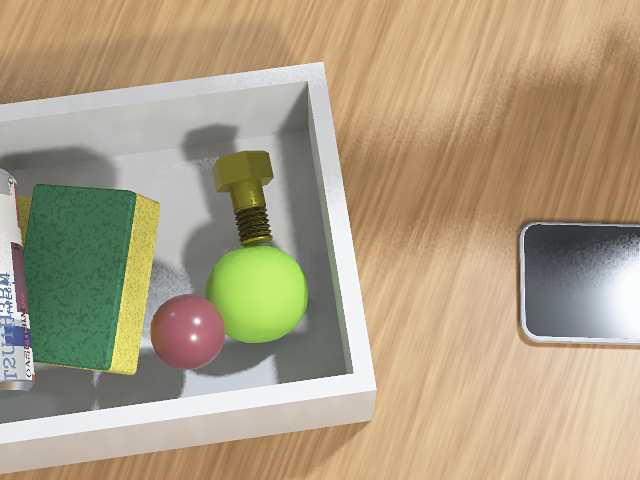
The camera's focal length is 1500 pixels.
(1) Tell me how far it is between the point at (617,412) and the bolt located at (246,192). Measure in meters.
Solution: 0.255
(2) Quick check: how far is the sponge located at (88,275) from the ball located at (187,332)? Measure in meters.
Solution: 0.063
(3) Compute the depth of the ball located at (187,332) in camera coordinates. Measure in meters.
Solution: 0.833
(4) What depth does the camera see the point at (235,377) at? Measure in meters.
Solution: 0.895
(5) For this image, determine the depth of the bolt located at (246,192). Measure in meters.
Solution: 0.868
